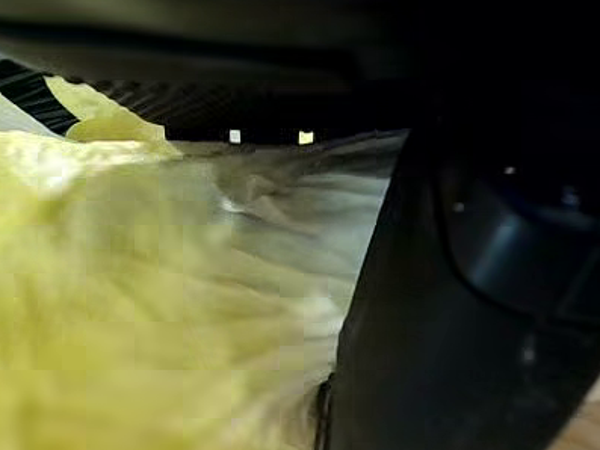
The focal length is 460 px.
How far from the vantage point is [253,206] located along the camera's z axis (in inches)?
3.49

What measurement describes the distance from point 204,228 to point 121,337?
0.027 meters

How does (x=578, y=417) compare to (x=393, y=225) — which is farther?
(x=578, y=417)

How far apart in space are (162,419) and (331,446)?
0.116ft

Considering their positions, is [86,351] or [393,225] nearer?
[393,225]

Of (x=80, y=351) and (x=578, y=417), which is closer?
(x=80, y=351)

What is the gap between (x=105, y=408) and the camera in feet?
0.289

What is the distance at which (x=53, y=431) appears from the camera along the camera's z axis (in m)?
0.088

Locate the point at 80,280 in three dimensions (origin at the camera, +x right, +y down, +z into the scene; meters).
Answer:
(-0.042, 0.011, 0.088)

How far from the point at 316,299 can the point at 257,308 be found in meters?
0.012

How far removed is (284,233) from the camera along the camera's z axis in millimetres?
87

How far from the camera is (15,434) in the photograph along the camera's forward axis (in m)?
0.088

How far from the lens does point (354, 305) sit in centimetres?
6.9

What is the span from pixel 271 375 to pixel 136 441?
0.031m

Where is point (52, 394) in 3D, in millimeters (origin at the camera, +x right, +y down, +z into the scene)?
(-48, 33, 88)

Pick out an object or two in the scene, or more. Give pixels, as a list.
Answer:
- napa cabbage [100, 340]

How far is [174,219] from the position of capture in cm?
9.0

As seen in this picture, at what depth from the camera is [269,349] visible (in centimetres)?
8.7
